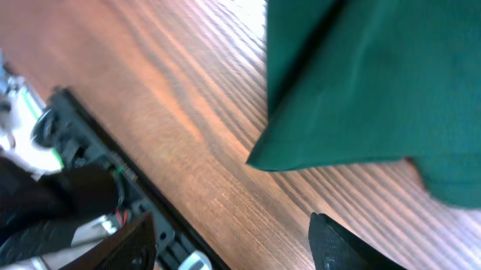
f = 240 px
| claw alignment to the green cloth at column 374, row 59 | Right 104mm, up 47mm. |
| axial distance tip to the green cloth | 121mm. |
